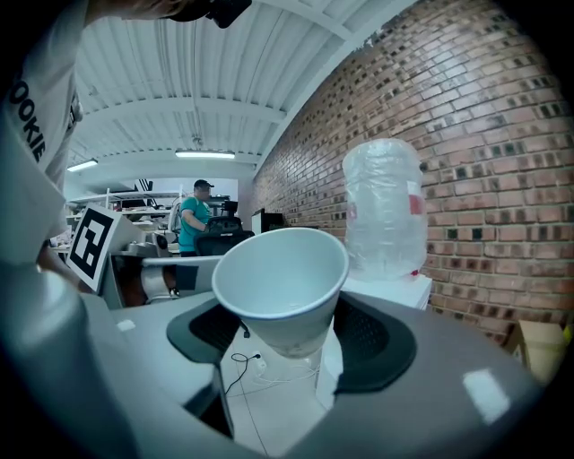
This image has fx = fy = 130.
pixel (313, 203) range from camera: 120.1cm
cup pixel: (283, 281)
